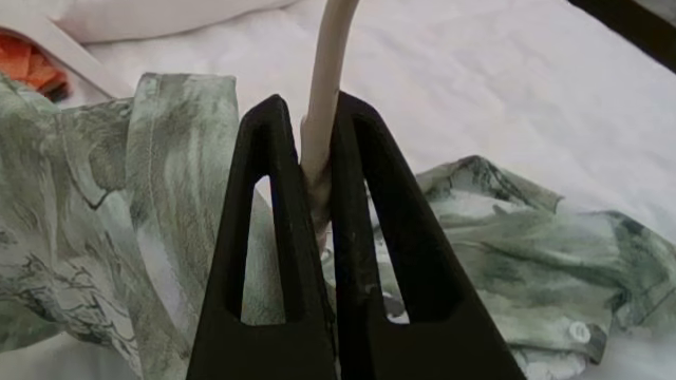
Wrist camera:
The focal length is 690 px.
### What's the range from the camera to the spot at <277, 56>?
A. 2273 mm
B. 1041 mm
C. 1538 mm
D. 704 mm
D

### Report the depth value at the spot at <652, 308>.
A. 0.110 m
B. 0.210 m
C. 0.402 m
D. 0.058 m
C

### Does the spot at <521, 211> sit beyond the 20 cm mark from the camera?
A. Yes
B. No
A

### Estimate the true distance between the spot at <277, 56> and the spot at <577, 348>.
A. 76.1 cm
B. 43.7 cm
B

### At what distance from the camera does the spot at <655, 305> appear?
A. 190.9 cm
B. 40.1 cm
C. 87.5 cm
B

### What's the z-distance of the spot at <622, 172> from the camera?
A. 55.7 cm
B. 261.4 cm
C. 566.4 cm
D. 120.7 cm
A

